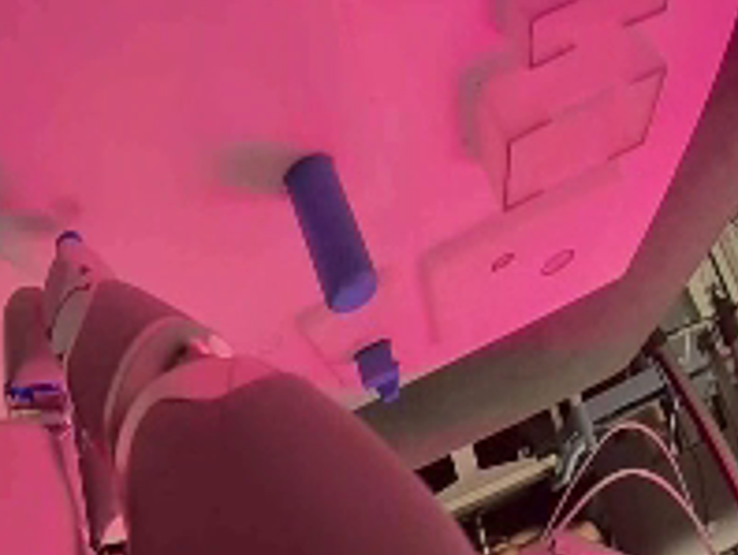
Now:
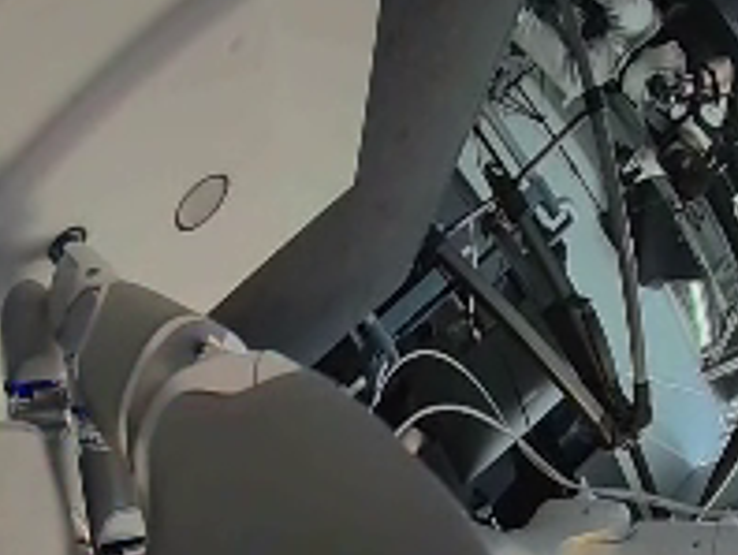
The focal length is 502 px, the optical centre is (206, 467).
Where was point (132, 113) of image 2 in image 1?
[559, 211]
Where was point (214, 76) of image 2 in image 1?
[591, 203]
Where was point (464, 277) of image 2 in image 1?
[677, 383]
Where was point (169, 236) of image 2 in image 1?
[534, 275]
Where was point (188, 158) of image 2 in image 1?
[563, 238]
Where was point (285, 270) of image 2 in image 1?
[561, 322]
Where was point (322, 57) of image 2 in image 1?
[634, 201]
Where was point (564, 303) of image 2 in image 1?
out of view
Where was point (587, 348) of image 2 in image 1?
out of view
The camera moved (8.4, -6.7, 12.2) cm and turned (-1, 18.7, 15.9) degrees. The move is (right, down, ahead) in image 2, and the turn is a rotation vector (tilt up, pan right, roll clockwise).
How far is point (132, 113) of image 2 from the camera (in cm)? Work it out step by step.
In image 1: (559, 211)
Lens distortion: too large to triangulate
Estimated depth ≈ 11.1 cm
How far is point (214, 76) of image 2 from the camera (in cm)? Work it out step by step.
In image 1: (591, 203)
Lens distortion: too large to triangulate
Estimated depth ≈ 12.0 cm
